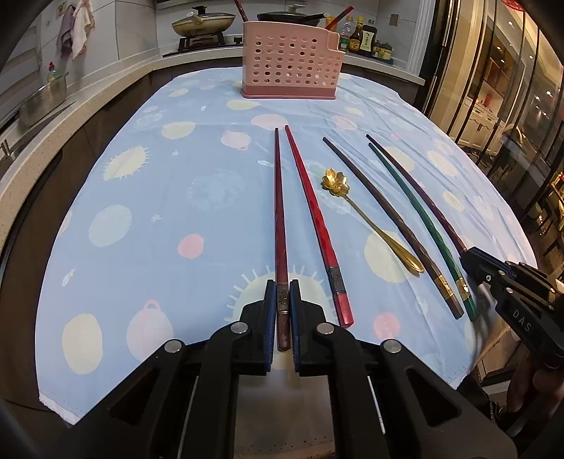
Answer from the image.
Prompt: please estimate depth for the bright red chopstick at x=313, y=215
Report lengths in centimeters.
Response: Somewhere near 16.6 centimeters.

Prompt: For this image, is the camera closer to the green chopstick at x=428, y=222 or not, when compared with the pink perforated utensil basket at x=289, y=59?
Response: Yes.

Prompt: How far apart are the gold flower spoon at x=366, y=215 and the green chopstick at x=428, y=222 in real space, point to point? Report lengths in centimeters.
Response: Best guess: 6.9 centimeters.

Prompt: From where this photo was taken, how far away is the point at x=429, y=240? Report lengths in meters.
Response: Maybe 0.163 meters.

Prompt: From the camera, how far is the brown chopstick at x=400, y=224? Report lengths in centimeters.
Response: The depth is 16.9 centimeters.

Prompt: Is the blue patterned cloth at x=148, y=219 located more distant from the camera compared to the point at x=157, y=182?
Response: No.

